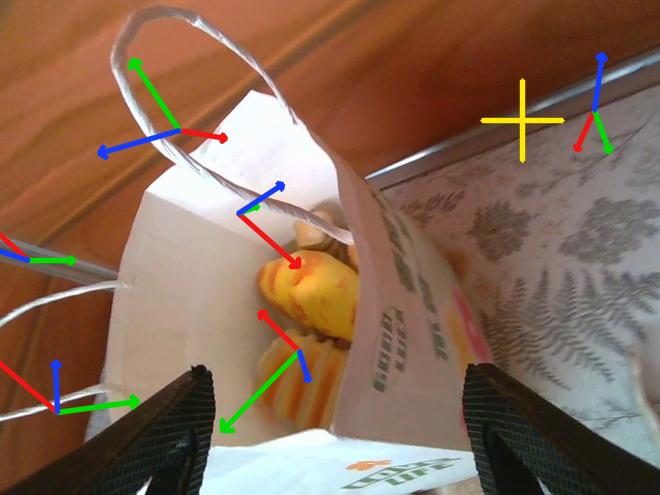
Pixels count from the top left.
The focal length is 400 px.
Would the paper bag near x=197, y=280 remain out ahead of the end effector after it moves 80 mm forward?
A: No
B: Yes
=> B
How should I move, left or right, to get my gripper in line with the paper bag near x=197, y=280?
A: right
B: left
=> B
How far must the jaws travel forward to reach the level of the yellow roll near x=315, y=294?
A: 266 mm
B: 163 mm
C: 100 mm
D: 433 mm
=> B
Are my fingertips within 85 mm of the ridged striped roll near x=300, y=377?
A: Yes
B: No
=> B
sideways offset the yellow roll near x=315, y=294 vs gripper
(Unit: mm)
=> 14 mm left
